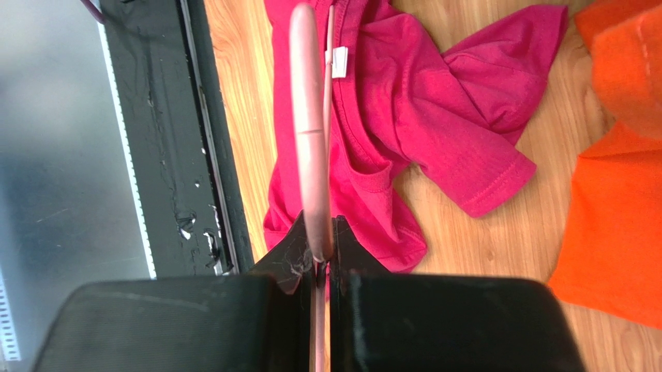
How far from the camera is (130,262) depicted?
467 mm

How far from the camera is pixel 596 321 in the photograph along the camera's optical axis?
295 millimetres

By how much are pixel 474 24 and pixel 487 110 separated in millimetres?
87

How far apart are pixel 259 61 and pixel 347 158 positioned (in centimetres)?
17.4

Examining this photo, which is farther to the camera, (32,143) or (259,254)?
(32,143)

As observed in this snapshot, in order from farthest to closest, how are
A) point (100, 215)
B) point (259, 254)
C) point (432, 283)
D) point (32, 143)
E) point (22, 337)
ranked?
point (22, 337), point (32, 143), point (100, 215), point (259, 254), point (432, 283)

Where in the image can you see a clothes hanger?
(311, 116)

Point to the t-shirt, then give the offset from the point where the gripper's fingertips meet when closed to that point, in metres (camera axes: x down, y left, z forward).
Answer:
(435, 101), offset (-0.090, -0.095, 0.140)

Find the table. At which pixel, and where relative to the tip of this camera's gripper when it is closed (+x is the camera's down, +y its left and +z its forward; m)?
[552, 186], offset (-0.016, -0.202, 0.145)

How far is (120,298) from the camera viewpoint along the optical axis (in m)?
0.03

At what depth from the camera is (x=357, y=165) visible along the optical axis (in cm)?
29.5

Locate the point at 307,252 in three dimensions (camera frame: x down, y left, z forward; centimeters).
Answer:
(2.0, 0.6, 9.7)

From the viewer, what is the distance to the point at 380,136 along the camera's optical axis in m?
0.30

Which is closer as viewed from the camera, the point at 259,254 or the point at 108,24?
the point at 259,254

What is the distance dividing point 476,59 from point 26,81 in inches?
24.53

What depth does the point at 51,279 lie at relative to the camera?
0.53 m

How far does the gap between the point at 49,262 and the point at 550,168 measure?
694 millimetres

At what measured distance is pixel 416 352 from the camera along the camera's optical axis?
0.03 m

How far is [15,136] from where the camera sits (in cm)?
52.1

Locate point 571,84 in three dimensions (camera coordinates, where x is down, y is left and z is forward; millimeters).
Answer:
(-86, -209, 283)
